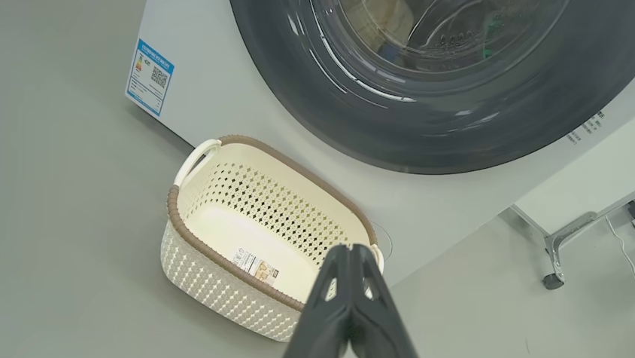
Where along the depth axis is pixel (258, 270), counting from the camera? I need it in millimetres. about 563 mm
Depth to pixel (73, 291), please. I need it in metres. about 0.426 m
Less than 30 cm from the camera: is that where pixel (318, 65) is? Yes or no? no
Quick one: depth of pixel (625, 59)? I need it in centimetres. about 33.4 cm
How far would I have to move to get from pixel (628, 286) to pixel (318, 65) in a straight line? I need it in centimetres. about 199.7 cm
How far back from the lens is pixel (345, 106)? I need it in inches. about 18.3 in
